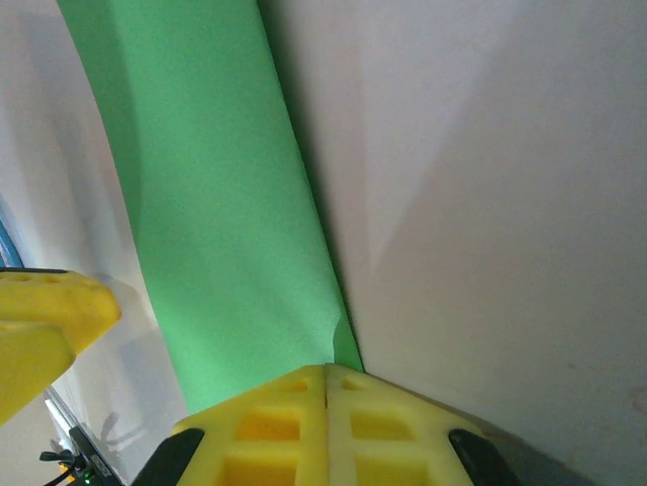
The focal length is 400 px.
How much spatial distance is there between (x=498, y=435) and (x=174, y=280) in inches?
4.31

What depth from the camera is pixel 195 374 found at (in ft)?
0.495

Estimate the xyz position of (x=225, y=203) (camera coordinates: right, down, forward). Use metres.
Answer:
(-0.024, -0.010, 0.100)

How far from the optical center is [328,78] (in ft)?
0.221

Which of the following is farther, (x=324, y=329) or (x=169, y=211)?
(x=169, y=211)

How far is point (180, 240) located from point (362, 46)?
3.39 inches

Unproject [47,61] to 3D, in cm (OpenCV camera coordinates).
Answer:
(-11.2, -7.4, 16.0)

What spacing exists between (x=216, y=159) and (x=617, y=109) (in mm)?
79

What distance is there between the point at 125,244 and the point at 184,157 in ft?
0.239

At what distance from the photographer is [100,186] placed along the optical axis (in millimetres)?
161

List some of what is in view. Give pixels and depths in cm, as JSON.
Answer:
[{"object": "paper", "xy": [212, 203], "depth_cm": 10.4}]

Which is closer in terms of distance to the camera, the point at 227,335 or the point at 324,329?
the point at 324,329

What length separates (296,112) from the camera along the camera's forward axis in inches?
2.94

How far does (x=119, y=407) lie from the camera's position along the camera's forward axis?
269 mm

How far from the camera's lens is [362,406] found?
7.1 centimetres

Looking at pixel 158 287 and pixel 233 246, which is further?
pixel 158 287

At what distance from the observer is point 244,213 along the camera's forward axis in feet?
0.313

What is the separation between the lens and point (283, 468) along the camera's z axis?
0.059 m
